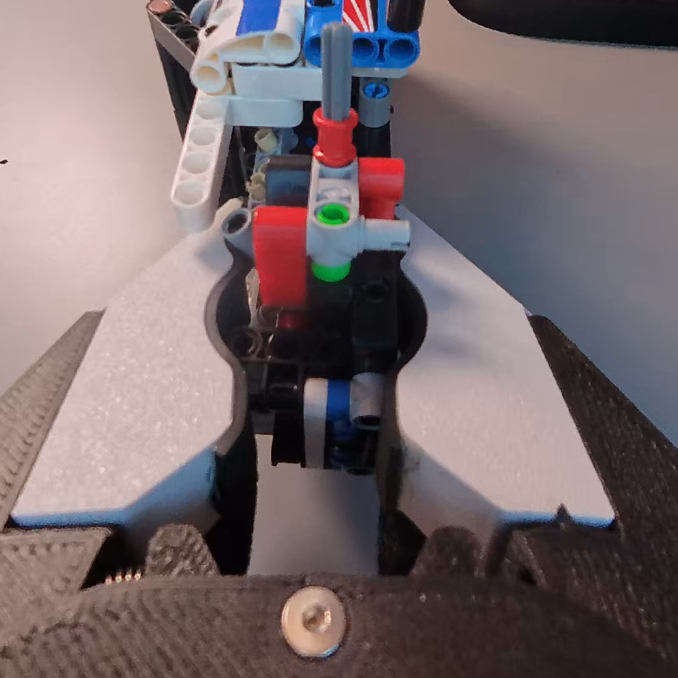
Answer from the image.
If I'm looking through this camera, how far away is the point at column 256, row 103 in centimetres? Roughly 10.6 centimeters
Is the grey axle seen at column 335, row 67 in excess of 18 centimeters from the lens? No
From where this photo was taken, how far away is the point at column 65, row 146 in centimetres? Roughly 22.9 centimeters
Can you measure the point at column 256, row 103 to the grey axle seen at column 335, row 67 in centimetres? Roughly 2.7 centimeters
